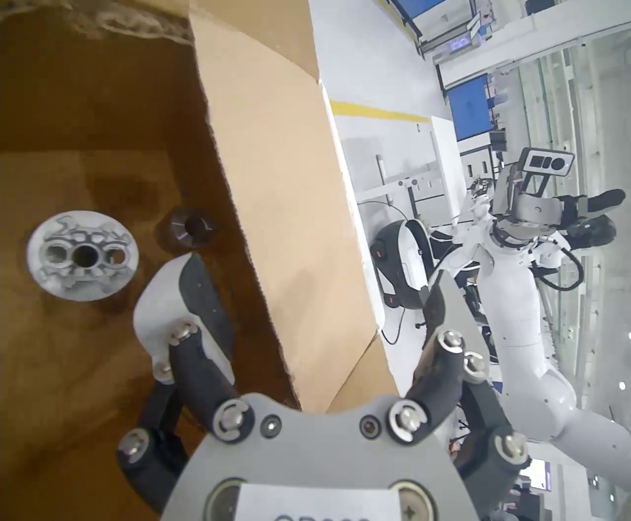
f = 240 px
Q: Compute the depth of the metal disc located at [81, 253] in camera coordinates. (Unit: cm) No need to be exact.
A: 15 cm
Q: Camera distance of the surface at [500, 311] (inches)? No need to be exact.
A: 17 in
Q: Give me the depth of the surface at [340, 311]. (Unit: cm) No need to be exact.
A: 18 cm
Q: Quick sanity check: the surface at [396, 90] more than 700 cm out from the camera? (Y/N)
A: N
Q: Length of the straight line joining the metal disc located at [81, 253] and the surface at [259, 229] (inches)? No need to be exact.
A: 5 in
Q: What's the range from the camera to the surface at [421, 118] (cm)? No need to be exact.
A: 358 cm
